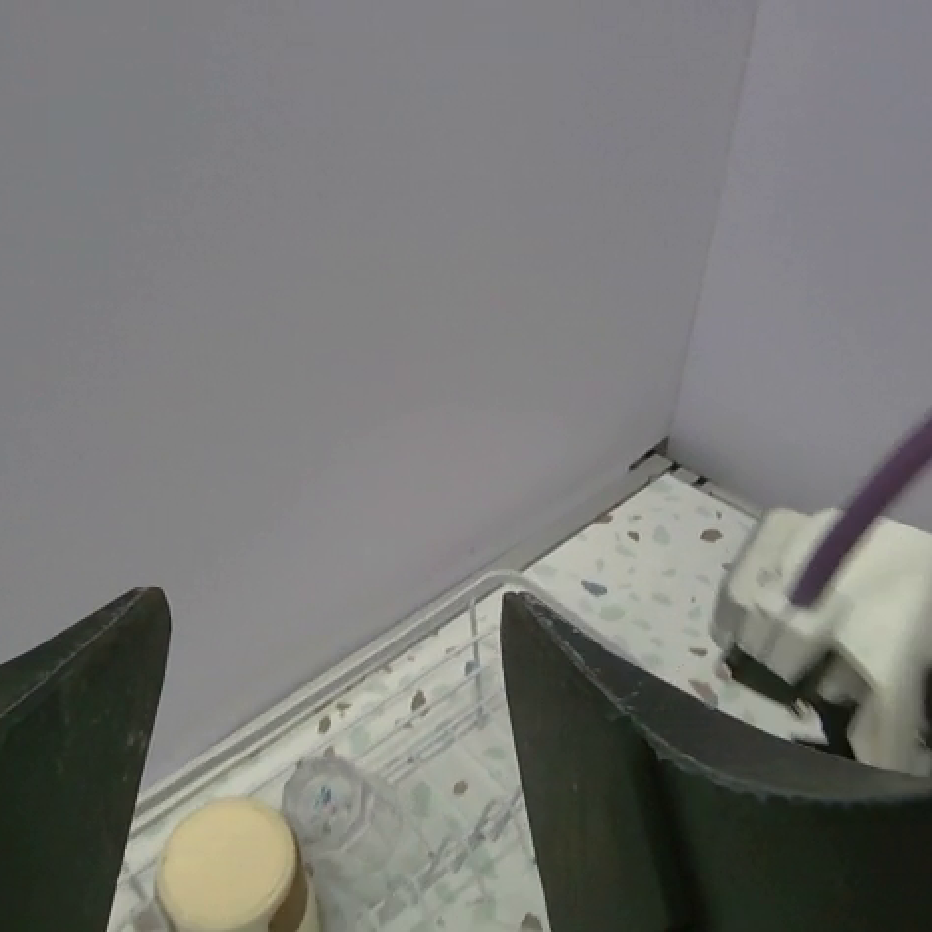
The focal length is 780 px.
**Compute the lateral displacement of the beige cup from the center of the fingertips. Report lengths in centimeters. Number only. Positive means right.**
-5.6

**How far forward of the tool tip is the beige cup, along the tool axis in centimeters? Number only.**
1.5

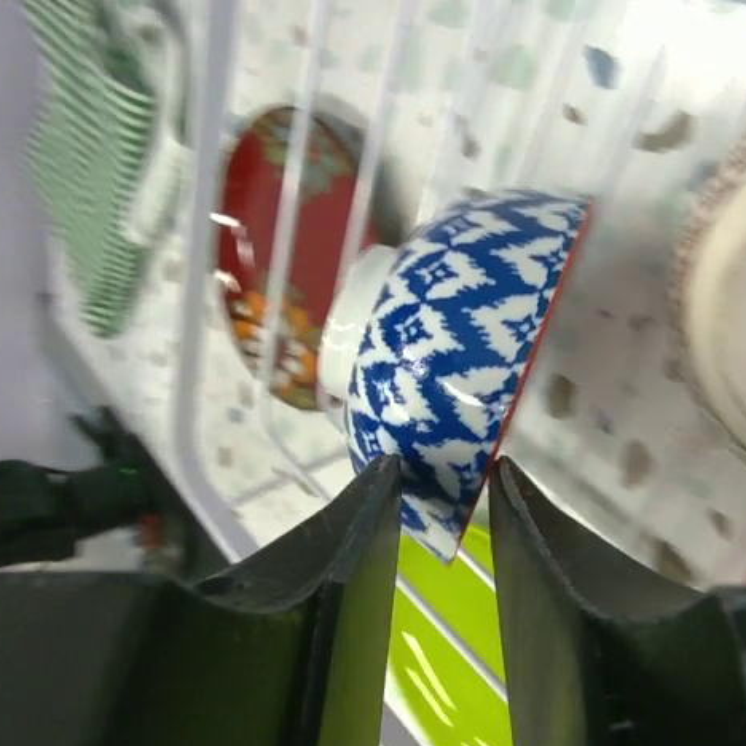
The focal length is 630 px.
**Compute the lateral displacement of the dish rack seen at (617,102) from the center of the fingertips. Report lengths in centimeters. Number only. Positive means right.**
5.9

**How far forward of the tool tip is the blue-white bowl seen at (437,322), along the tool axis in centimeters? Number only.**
1.2

